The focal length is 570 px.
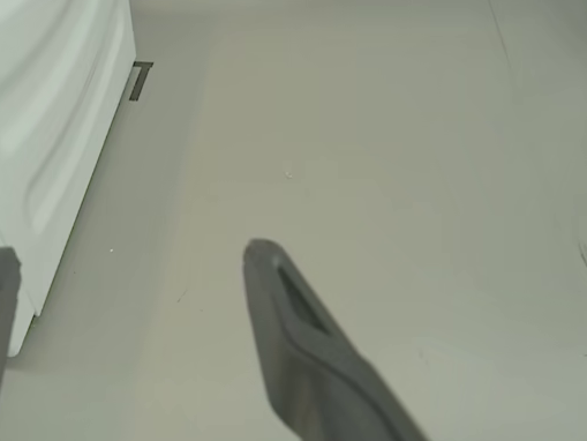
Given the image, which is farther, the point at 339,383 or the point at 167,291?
the point at 167,291

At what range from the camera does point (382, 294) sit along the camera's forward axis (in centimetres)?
54.5

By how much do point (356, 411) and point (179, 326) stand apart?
43.3cm

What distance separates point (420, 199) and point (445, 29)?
0.32m

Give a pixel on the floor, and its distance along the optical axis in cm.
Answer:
(434, 233), 59.7 cm

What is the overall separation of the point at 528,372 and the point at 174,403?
0.920 ft

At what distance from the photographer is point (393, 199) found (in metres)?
0.62

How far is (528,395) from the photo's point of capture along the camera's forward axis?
0.51 meters

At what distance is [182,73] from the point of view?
0.71 m

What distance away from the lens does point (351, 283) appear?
1.792ft

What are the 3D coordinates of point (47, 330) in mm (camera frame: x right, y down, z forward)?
(-210, 99, 470)

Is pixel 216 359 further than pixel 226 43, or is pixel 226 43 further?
pixel 226 43

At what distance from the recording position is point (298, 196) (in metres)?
0.60

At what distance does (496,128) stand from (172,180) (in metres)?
0.36

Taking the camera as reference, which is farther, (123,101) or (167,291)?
(123,101)

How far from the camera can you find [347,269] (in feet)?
1.82

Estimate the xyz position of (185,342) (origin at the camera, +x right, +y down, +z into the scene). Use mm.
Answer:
(-89, 104, 482)

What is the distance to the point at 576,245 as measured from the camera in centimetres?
60.7
